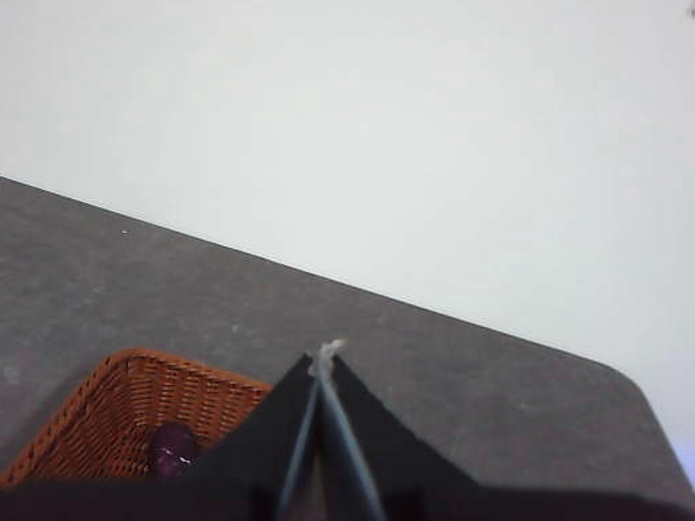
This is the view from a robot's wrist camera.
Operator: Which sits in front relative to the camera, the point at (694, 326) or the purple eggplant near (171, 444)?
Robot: the purple eggplant near (171, 444)
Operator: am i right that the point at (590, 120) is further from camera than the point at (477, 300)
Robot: no
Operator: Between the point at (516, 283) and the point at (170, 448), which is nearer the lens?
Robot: the point at (170, 448)
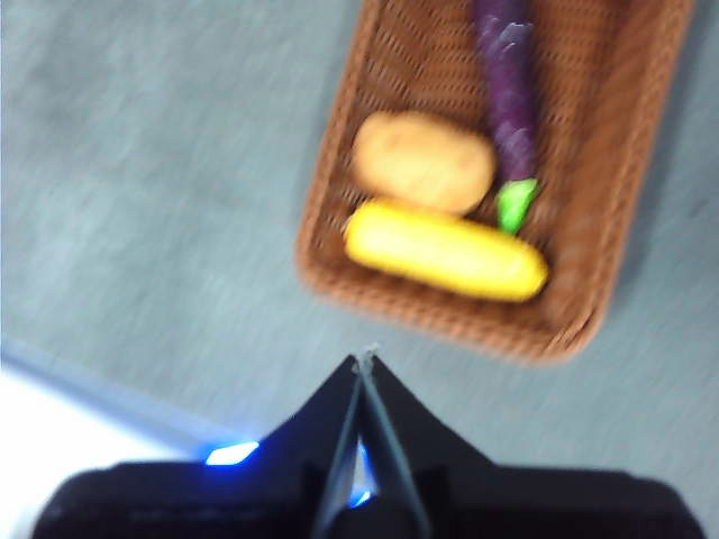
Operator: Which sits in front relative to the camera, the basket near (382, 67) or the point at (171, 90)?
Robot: the basket near (382, 67)
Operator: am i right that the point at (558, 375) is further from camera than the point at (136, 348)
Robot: no
